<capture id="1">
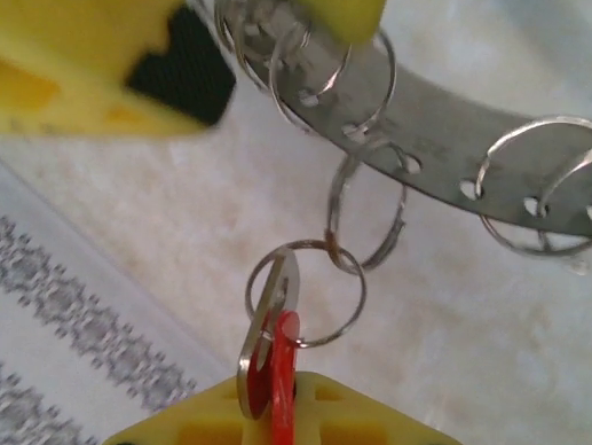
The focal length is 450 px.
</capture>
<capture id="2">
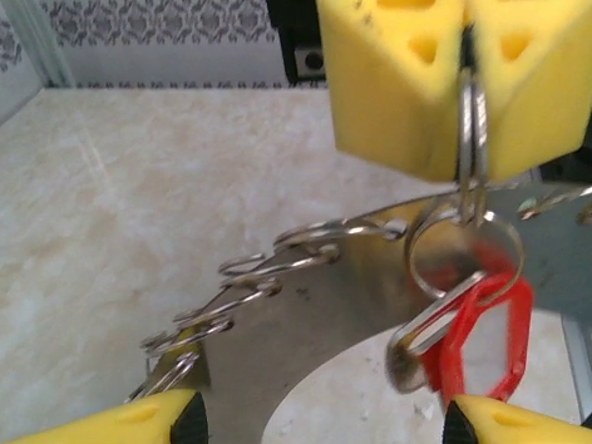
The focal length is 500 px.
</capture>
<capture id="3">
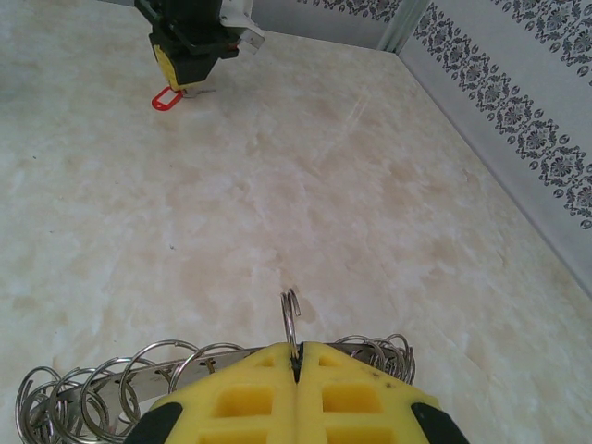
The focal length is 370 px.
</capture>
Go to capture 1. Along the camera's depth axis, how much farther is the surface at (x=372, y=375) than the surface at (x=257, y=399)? about 41.5 cm
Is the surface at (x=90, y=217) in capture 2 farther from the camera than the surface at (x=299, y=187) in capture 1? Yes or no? yes
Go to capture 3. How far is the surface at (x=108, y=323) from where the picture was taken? about 27.4 cm
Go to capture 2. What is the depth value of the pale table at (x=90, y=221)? about 53.3 cm
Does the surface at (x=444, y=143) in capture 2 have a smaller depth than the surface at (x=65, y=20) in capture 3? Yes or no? yes
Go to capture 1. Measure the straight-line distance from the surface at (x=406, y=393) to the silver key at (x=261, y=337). about 45.9 cm
